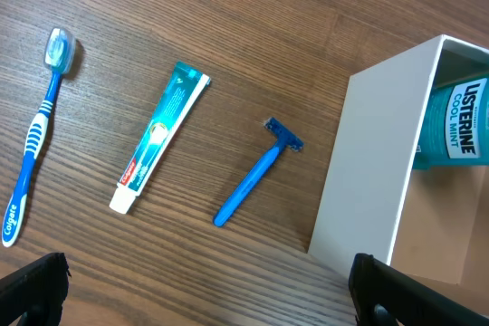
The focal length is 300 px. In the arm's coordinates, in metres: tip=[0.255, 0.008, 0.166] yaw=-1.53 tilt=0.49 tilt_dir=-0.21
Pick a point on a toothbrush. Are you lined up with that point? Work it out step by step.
Toothbrush: pixel (60, 49)
Going straight down, the gripper lands at: (183, 203)
Gap right in the image ≈ -0.102 m
Gap up in the image ≈ 0.127 m
Image right, in the arm's axes = (cos(yaw), sin(yaw)) = (cos(-1.53), sin(-1.53)) = (0.041, -0.999)
Image up, in the arm's axes = (-sin(yaw), cos(yaw)) = (0.999, 0.041)
Move = gap right × image right + gap up × image up = -0.102 × (0.041, -0.999) + 0.127 × (0.999, 0.041) = (0.123, 0.107) m
Target = tip + move = (0.255, 0.008) + (0.123, 0.107) = (0.378, 0.115) m
Length of the move = √(0.123² + 0.107²) = 0.163 m
Lined up (within 0.02 m)? 0.163 ≥ 0.02, so no
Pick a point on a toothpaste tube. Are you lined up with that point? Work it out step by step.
Toothpaste tube: pixel (188, 81)
Going straight down, the gripper lands at: (183, 203)
Gap right in the image ≈ 0.003 m
Gap up in the image ≈ 0.111 m
Image right, in the arm's axes = (cos(yaw), sin(yaw)) = (cos(-1.53), sin(-1.53)) = (0.041, -0.999)
Image up, in the arm's axes = (-sin(yaw), cos(yaw)) = (0.999, 0.041)
Move = gap right × image right + gap up × image up = 0.003 × (0.041, -0.999) + 0.111 × (0.999, 0.041) = (0.111, 0.002) m
Target = tip + move = (0.255, 0.008) + (0.111, 0.002) = (0.366, 0.010) m
Length of the move = √(0.111² + 0.002²) = 0.111 m
Lined up (within 0.02 m)? 0.111 ≥ 0.02, so no
